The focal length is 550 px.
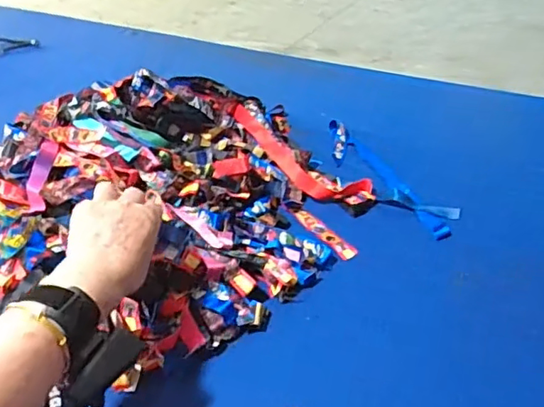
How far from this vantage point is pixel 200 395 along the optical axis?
534 millimetres

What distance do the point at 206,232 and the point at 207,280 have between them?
0.07 meters

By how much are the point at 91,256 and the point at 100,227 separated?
35mm

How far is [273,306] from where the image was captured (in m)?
0.62

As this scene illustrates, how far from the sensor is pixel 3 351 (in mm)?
367

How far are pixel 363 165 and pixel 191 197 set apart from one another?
0.28 metres

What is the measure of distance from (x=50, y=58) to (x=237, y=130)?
0.72 m

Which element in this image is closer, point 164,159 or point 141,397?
point 141,397

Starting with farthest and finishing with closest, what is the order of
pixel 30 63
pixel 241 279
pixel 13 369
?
1. pixel 30 63
2. pixel 241 279
3. pixel 13 369

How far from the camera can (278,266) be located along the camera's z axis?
2.055ft

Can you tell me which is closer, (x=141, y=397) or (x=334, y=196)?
(x=141, y=397)

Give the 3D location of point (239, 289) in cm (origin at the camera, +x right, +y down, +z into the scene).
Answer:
(-3.5, 9.5, 59.9)

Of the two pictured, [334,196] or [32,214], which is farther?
[334,196]

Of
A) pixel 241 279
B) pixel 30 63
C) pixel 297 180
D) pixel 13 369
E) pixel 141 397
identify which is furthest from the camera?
pixel 30 63

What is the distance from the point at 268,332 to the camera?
59.5cm

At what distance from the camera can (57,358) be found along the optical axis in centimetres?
40.0

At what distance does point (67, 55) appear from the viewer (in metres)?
1.33

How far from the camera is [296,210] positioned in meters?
0.74

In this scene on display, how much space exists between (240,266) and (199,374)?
5.01 inches

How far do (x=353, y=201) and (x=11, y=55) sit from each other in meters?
0.98

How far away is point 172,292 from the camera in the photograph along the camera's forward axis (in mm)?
581

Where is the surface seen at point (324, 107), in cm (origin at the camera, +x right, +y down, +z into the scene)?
(9.8, -18.1, 102.5)

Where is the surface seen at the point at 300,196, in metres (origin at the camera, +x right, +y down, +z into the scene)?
(0.039, -0.009, 0.749)
